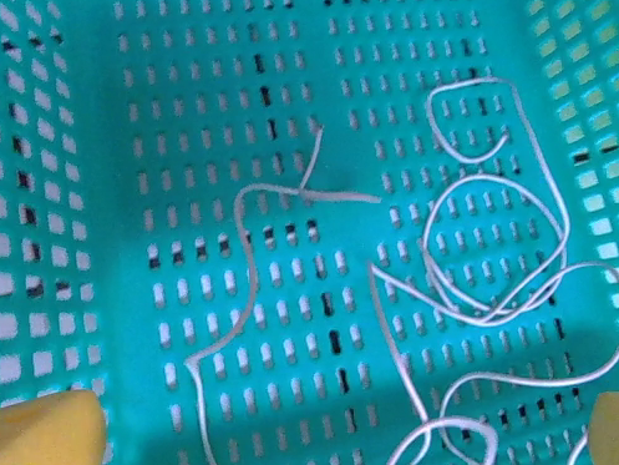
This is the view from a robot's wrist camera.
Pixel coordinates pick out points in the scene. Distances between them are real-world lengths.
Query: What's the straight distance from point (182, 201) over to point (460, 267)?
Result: 4.6 inches
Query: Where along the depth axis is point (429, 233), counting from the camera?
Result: 8.2 inches
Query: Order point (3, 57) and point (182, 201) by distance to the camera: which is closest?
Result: Point (3, 57)
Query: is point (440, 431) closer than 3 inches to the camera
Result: No
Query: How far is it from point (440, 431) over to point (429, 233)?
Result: 3.1 inches
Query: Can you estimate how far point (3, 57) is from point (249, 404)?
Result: 5.4 inches
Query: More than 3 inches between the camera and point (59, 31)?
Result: Yes
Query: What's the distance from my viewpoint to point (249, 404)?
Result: 7.3 inches
